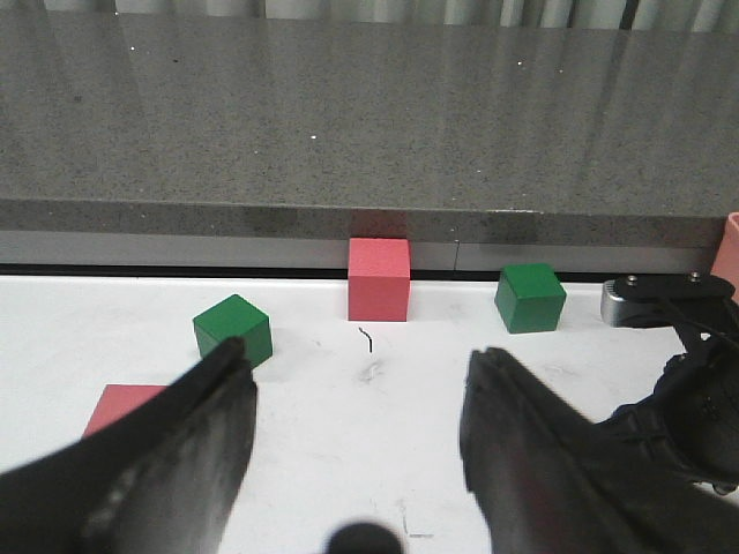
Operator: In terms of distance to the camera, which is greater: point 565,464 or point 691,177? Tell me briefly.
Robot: I'd go with point 691,177.
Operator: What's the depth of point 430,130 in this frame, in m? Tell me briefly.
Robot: Its depth is about 0.701 meters.
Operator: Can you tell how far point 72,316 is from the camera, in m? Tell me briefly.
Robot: Looks like 0.563 meters.
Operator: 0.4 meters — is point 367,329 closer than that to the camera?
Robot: No
